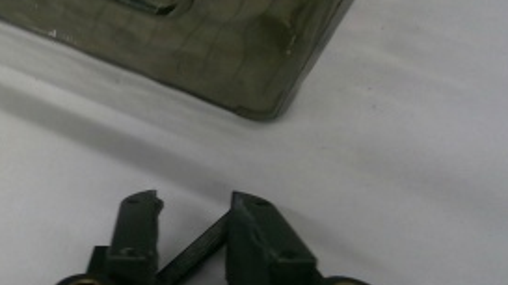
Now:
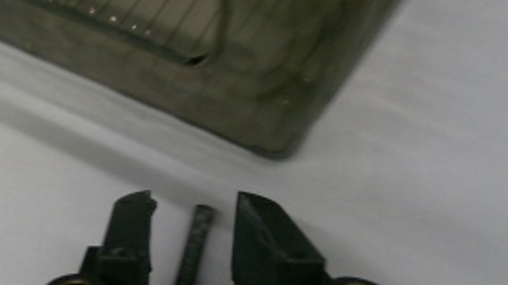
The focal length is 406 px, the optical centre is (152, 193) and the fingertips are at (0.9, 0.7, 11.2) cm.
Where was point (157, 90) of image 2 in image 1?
[130, 50]
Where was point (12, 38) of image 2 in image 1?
out of view
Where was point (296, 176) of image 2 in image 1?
[286, 138]
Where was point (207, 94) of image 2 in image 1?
[185, 51]
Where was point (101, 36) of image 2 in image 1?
out of view
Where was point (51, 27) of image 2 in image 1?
out of view
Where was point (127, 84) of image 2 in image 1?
[97, 45]
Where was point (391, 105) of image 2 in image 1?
[386, 56]
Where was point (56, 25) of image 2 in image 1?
out of view
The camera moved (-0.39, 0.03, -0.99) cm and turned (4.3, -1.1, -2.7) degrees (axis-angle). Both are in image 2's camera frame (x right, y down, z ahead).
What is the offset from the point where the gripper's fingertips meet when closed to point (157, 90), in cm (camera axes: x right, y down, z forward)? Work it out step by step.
Match in image 1: (130, 50)
Lens distortion: small
Corrected for the turn = (130, 50) rotated by (-4.3, 1.1, 2.7) degrees = (144, 83)
Disparity in x = 144 - 157 = -13 px
Pixels from centre = 144 - 152 = -8 px
Depth = (focal length * move right - pixels from centre * move ahead) / disparity = (406 * (-0.39) - (-8) * (-0.99)) / (-13) = (-158.34 - 7.92) / (-13) = -166.26 / (-13) = 12.8 cm
Right of the camera = (x - centre x) * depth / focal length = (157 - 152) * 12.8 / 406 = 0.2 cm
Down from the camera = (y - centre y) * depth / focal length = (90 - 193) * 12.8 / 406 = -3.2 cm
Offset = (right, down, depth) - fingertips = (0.2, -3.2, 12.8) - (0.9, 0.7, 11.2) = (-0.7, -3.9, 1.6) cm
Between the fingers? no
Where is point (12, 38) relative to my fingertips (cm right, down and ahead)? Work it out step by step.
Match in image 1: out of view, so can't triangulate
Estimated depth ≈ 15.1 cm
Right of the camera = (x - centre x) * depth / focal length = (12 - 152) * 15.1 / 406 = -5.2 cm
Down from the camera = (y - centre y) * depth / focal length = (38 - 193) * 15.1 / 406 = -5.8 cm
Offset = (right, down, depth) - fingertips = (-5.2, -5.8, 15.1) - (0.9, 0.7, 11.2) = (-6.1, -6.5, 3.9) cm
Between the fingers? no
